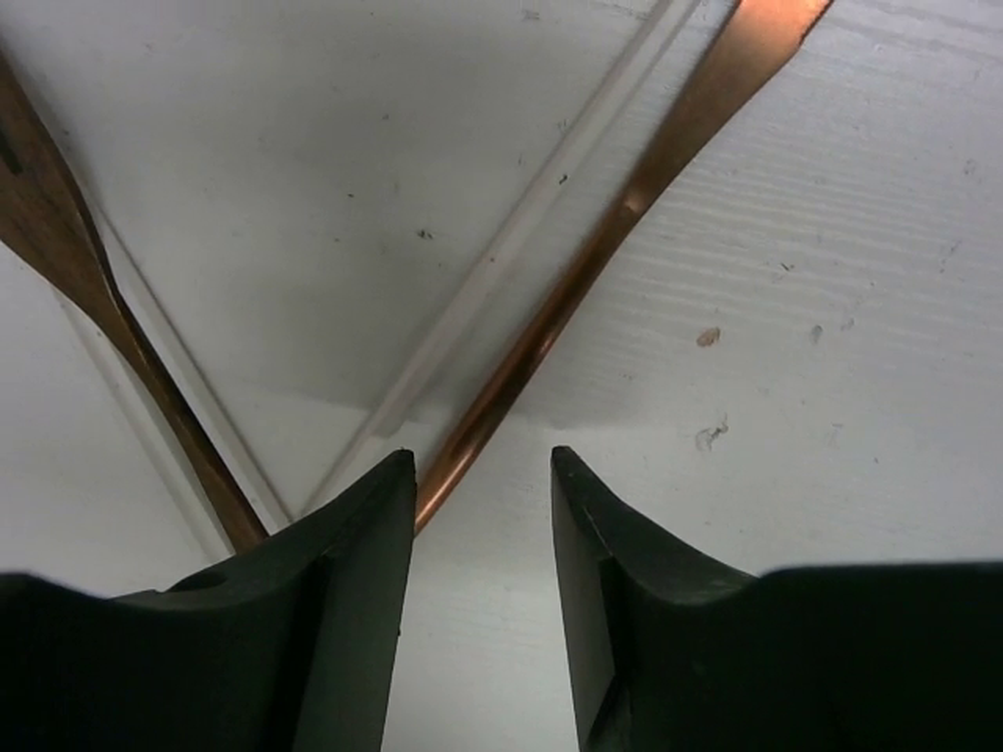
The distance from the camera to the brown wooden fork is 14.0 centimetres.
